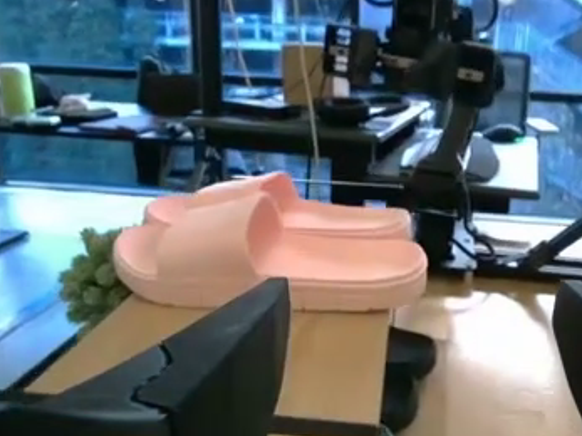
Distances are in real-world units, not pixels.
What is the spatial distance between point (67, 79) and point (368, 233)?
3594 mm

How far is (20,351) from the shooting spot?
219.3 centimetres

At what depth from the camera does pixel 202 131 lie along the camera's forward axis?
1.253 m

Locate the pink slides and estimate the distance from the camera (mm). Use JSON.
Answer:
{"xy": [274, 247], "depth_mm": 446}

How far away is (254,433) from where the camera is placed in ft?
0.287

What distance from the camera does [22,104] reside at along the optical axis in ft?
7.724

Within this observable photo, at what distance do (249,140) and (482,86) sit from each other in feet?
2.339

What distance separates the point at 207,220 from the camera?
1.410ft

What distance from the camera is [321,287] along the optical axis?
395 millimetres

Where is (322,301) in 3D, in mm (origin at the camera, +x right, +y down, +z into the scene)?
(24, 61, 399)

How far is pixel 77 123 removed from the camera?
2.212 m

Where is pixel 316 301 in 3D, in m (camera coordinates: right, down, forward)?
(0.020, 0.061, 0.400)

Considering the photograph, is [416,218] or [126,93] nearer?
[416,218]

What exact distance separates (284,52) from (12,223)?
268.1 cm

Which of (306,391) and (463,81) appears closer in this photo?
(306,391)

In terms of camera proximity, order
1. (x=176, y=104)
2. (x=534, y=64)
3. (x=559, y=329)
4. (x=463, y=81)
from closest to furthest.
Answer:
(x=559, y=329)
(x=463, y=81)
(x=176, y=104)
(x=534, y=64)

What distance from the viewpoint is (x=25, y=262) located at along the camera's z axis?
2.950m

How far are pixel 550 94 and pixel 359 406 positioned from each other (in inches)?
120.09
